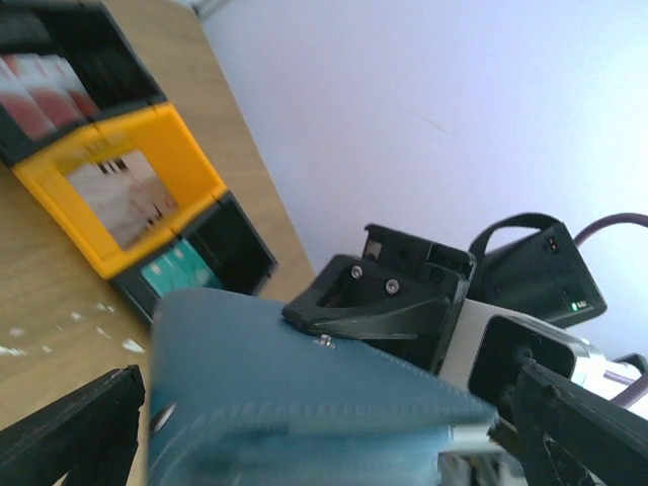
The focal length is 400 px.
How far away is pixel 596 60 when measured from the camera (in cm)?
57.3

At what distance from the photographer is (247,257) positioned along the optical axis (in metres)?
0.53

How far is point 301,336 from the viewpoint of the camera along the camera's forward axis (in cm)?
13.6

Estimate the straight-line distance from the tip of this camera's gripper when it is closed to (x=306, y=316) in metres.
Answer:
0.05

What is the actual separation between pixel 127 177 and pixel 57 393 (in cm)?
24.1

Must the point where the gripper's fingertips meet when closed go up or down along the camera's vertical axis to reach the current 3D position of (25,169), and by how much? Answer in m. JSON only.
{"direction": "up", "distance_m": 0.100}

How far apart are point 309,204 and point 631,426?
752 mm

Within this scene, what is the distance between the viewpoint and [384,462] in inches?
3.36

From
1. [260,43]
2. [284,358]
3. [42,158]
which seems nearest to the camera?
[284,358]

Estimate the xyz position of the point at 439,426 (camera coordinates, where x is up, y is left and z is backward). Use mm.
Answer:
(-40, -26, -89)

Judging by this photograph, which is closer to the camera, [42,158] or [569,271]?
[569,271]

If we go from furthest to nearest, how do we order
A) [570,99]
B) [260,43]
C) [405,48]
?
[260,43] → [405,48] → [570,99]

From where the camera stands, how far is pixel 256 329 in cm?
13.1

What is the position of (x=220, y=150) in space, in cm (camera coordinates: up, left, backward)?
(16.0, 16.9, -65.4)

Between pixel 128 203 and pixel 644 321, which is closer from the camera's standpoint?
pixel 128 203

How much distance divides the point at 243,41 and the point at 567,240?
2.413ft

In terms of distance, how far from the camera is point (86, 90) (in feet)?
1.49

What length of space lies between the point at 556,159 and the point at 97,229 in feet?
2.12

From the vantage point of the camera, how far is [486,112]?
0.65 meters

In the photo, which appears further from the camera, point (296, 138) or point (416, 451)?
point (296, 138)

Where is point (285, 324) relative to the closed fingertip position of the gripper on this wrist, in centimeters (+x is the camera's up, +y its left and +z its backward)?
(0.6, 1.5, -5.2)

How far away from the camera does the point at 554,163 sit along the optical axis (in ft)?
2.06

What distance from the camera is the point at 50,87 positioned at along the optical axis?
0.41 meters

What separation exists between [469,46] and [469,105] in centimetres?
9.2

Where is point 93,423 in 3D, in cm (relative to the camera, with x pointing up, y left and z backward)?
(-3.4, 4.4, -7.6)

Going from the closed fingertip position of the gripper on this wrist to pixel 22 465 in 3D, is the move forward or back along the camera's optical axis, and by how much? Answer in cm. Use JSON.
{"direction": "back", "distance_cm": 3.5}

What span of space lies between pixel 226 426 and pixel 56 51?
0.53 m
